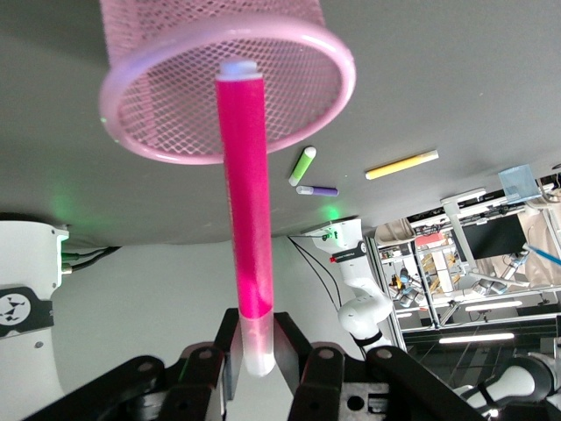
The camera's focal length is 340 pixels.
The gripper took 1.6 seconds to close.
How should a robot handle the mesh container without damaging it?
Grip it gently by the rim so the thin mesh doesn't bend.

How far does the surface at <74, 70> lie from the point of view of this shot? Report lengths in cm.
21.5 cm

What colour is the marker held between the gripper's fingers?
Bright pink

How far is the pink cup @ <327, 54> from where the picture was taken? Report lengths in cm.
10.4 cm

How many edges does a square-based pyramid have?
Eight

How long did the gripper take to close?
1.6 seconds

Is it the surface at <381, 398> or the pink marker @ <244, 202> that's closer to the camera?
The surface at <381, 398>

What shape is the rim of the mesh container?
Round

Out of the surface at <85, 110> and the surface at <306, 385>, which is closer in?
The surface at <306, 385>

